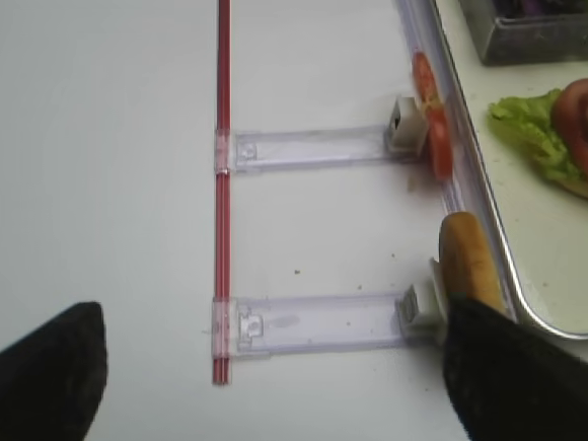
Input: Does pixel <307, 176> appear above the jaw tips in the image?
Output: yes
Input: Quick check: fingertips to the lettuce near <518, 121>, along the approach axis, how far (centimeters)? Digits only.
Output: 25.8
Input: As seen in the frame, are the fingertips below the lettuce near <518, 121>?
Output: yes
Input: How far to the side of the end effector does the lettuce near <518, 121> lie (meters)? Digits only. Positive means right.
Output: +0.179
